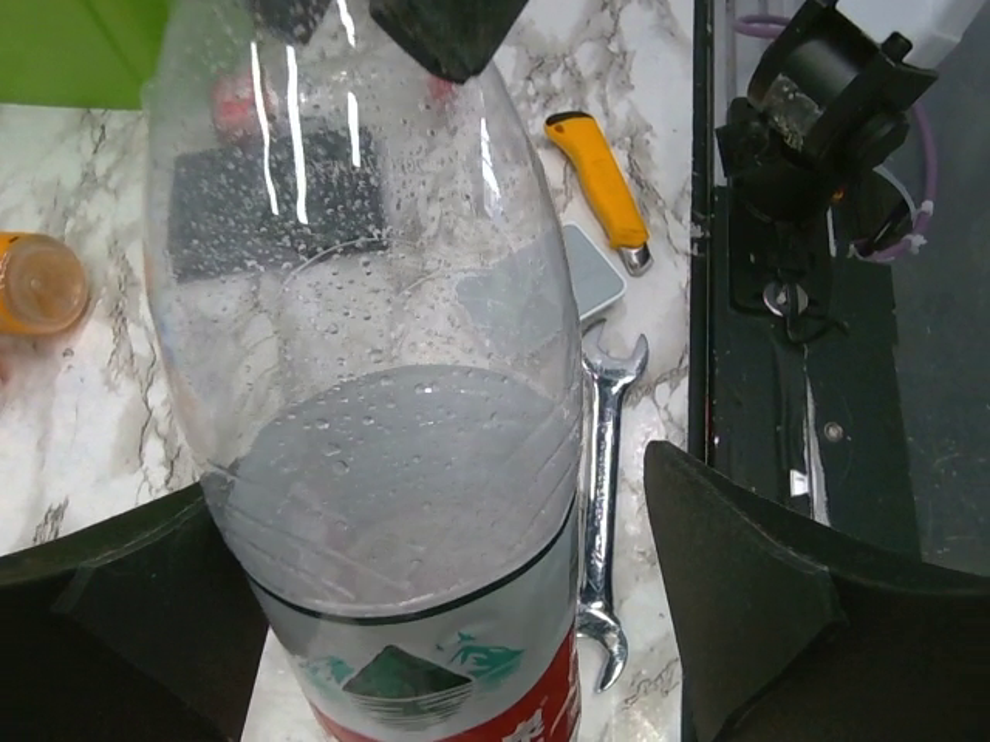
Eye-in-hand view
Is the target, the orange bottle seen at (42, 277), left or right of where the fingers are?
Left.

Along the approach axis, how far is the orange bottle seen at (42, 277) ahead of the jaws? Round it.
Approx. 21 cm.

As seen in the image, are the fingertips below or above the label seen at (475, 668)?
Above.

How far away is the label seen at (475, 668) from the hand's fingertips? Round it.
Approx. 6 cm.

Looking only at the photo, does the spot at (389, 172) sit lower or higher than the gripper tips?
Higher.

